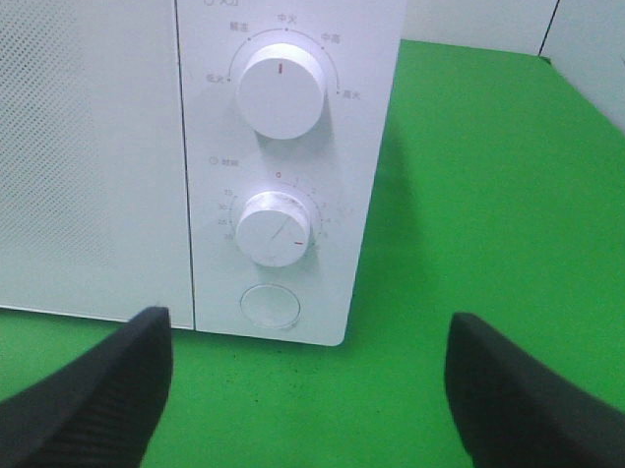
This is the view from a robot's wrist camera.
- What's the z-distance of the round button near (271, 306) from the camera? Use mm. Format: JSON
- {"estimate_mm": 291}
- What depth would a depth sensor at the camera report for the point at (281, 385)? Use mm. Format: JSON
- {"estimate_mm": 304}
- What's the distance from my viewpoint to the point at (431, 336)? Use mm. Format: JSON
- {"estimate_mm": 349}
- Can you tell how far the point at (218, 254) is from the camera? Use mm. Format: JSON
- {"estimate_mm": 270}
- I need to know which of the point at (113, 382) and the point at (419, 346) is farther from the camera. Format: JSON
- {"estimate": "point at (419, 346)"}
